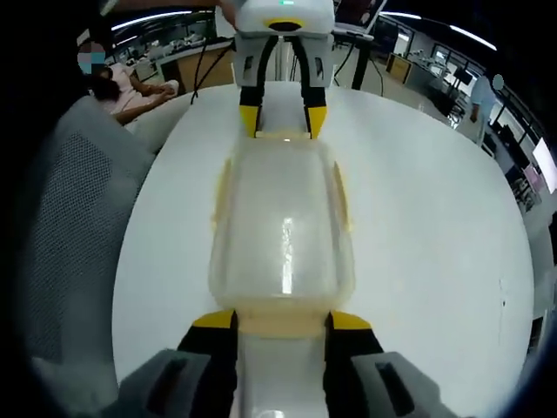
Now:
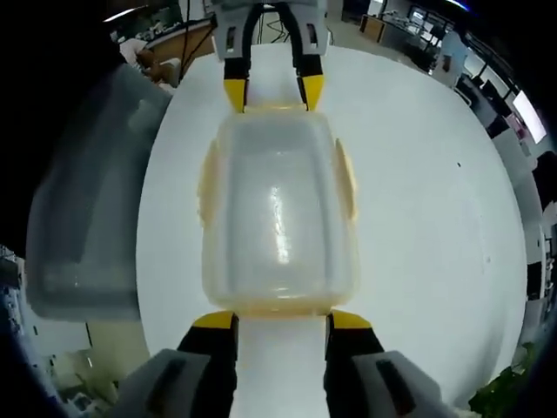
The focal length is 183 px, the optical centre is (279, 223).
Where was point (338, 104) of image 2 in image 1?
[416, 252]
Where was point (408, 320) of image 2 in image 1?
out of view
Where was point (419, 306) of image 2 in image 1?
out of view
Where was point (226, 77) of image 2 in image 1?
moved
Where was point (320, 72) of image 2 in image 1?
moved
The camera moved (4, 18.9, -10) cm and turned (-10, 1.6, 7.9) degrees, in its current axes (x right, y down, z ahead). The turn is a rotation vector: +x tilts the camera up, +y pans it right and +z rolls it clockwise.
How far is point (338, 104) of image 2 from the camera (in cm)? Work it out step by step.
In image 1: (416, 252)
Lens distortion: too large to triangulate
Estimated depth ≈ 25.7 cm
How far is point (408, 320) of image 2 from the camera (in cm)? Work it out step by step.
In image 1: out of view, so can't triangulate
Estimated depth ≈ 16.4 cm
